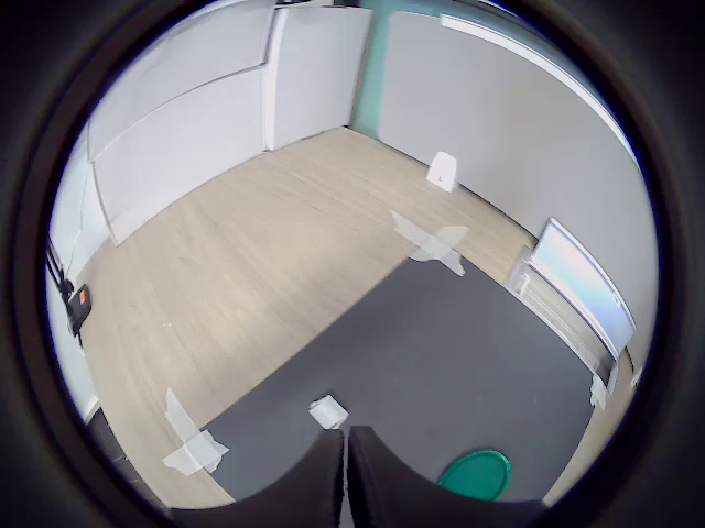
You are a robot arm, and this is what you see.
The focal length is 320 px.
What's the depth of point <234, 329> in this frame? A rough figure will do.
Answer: Approximately 29 centimeters.
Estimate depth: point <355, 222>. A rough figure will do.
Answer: Somewhere near 40 centimeters.
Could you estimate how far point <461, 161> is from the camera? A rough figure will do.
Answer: The camera is 43 centimeters from point <461, 161>.
